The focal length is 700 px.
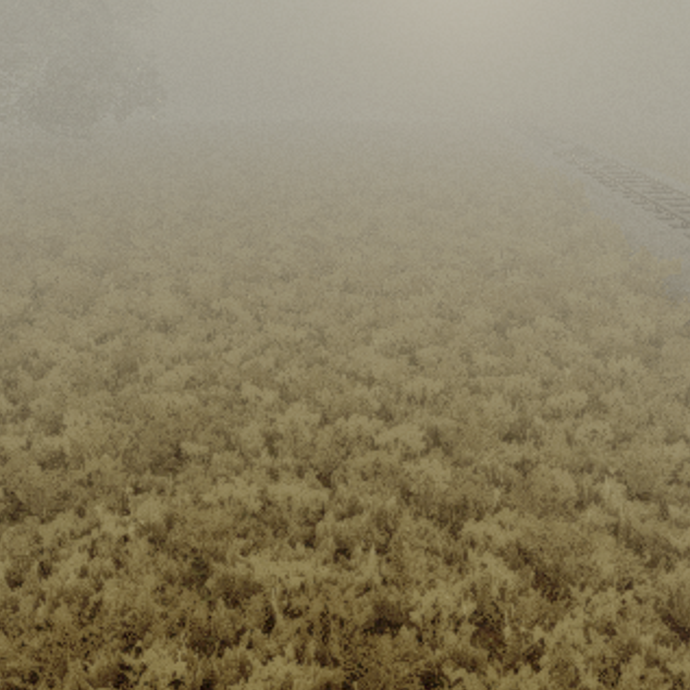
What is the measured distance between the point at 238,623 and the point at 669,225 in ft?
60.3

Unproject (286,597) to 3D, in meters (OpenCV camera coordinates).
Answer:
(-0.57, 2.32, 6.61)

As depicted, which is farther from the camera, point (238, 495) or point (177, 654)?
point (238, 495)

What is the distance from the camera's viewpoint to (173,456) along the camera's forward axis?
30.3 ft

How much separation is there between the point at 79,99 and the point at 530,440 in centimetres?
3129

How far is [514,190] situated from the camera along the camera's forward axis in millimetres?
26643

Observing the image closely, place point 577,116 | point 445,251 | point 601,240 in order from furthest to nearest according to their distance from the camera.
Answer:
point 577,116 > point 601,240 > point 445,251

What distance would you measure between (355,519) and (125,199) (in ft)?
62.8

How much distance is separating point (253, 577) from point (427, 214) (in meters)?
16.6

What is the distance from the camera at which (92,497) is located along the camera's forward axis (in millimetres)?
8129

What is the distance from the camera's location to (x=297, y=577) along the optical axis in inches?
254

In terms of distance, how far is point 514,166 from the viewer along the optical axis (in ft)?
107

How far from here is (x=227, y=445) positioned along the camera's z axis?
382 inches

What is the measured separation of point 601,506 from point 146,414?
6128mm

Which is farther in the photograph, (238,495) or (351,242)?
(351,242)

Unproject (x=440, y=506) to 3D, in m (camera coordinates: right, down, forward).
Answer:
(1.08, 1.83, 8.26)

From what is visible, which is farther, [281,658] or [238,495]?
[238,495]

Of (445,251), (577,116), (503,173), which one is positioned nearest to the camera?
(445,251)

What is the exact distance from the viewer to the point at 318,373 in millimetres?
10336

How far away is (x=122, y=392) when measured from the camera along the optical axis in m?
10.3

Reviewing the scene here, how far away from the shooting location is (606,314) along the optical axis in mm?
13293

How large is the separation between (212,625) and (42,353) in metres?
6.58
